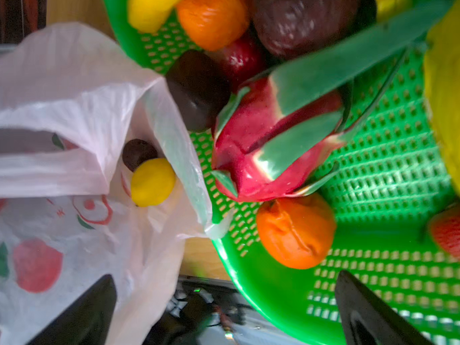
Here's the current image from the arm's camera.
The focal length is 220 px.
### To nest the dragon fruit at (x=261, y=145) onto the small yellow ball at (x=153, y=181), which horizontal direction must the dragon fruit at (x=261, y=145) move as the camera sees it: left or right?
left

### Trimming one side off the image so that the part of the bag at (x=34, y=113) is cut out, which side goes, the right or left?
left

### To centre the small yellow ball at (x=153, y=181) in the photo, should the small yellow ball at (x=153, y=181) be slid right or left, as seen from the camera?
right

### Moving sideways at a steady speed, the bag at (x=34, y=113) would exit the picture slowest by heading which way, right or left?
right

